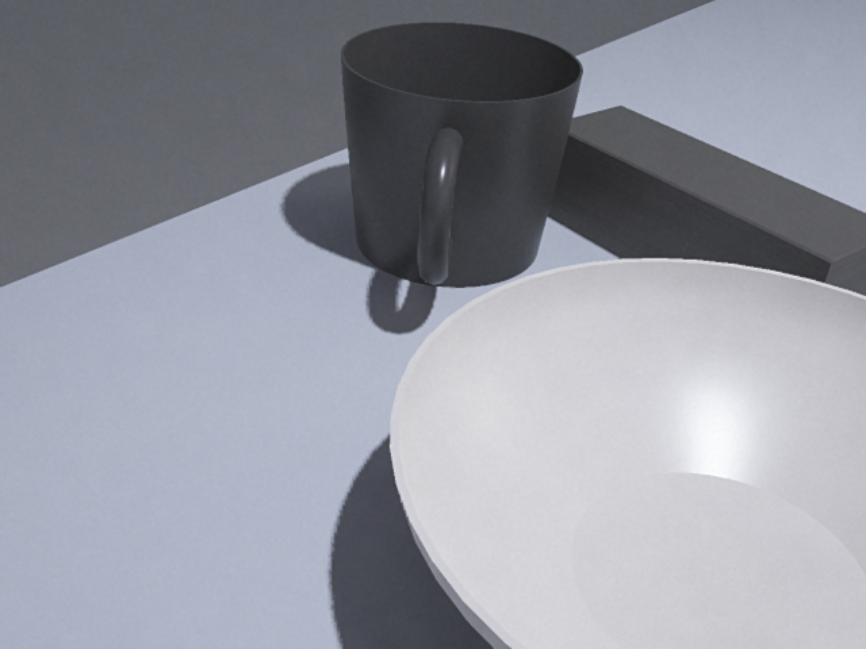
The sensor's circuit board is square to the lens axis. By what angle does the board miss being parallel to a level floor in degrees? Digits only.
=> 57
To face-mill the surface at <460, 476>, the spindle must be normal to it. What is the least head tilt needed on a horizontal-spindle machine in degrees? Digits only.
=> 48
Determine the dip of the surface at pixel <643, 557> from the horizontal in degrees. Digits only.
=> 0
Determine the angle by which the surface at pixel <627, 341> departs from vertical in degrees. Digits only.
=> 48
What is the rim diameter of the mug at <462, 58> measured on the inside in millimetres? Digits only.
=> 83
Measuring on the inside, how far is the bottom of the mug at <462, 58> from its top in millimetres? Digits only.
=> 69
